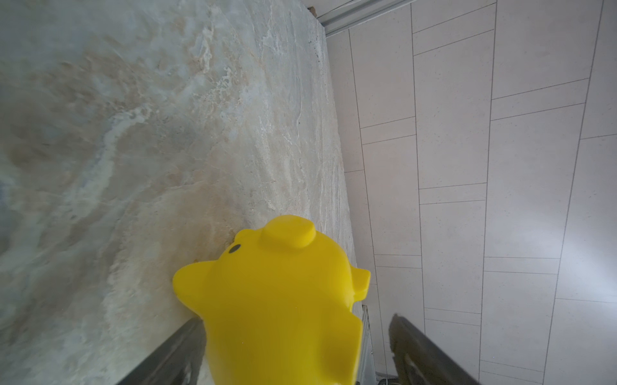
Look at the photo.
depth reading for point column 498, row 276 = 534 mm.
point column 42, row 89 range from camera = 88 mm.
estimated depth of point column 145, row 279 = 117 mm.
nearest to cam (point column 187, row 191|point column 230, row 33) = Point column 187, row 191.
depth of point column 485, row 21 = 402 mm.
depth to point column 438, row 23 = 426 mm.
